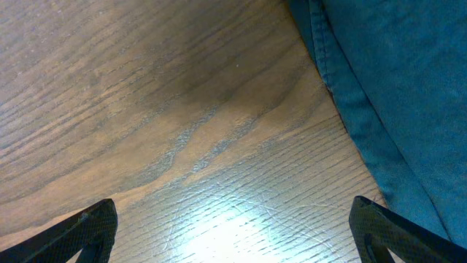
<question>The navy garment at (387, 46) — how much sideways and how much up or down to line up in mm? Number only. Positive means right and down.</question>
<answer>[101, -57]</answer>
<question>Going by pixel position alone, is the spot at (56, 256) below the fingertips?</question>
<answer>Yes.</answer>
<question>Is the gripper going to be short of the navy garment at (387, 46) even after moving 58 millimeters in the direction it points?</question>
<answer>Yes.</answer>
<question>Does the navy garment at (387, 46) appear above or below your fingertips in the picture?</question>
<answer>Above.</answer>
